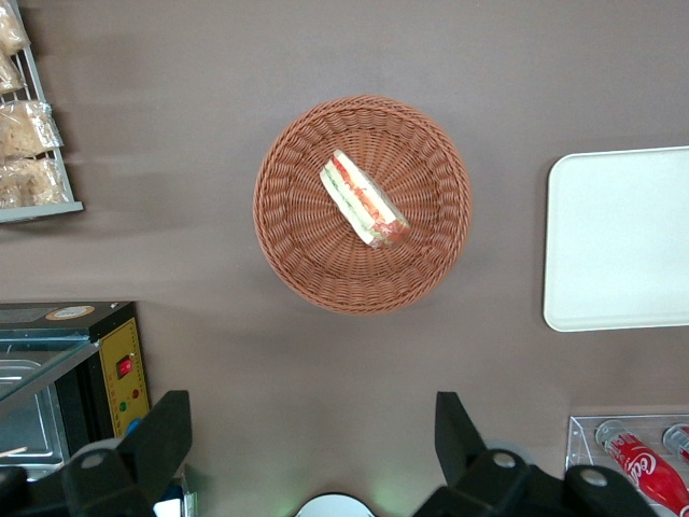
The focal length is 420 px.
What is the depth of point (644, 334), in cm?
64.3
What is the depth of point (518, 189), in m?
0.601
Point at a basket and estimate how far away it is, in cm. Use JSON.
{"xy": [312, 247], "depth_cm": 61.9}
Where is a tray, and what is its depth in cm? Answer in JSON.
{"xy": [618, 205], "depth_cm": 59.8}
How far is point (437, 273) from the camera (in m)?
0.575
